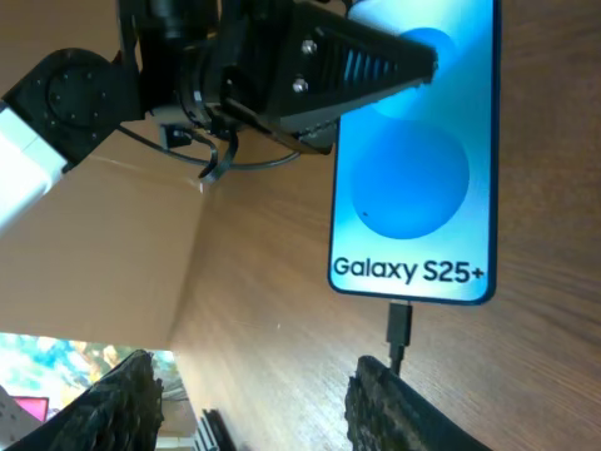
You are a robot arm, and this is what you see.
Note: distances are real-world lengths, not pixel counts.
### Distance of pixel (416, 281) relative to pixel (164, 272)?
0.805 m

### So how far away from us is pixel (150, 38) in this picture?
0.270 m

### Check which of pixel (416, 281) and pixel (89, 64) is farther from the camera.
pixel (89, 64)

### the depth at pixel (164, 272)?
0.898 m

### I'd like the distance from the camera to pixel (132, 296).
0.873 m

